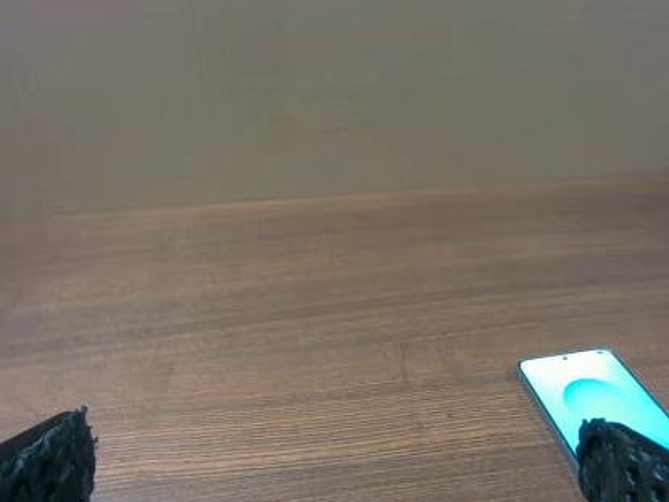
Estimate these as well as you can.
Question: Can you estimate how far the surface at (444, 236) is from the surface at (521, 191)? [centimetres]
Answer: 15.2

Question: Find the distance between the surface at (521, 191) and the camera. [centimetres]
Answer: 61.1

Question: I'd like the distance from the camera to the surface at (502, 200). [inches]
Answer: 23.3

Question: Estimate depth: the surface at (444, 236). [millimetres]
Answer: 523

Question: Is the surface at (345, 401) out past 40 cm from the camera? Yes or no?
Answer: no

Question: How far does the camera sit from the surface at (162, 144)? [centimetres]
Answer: 58.3

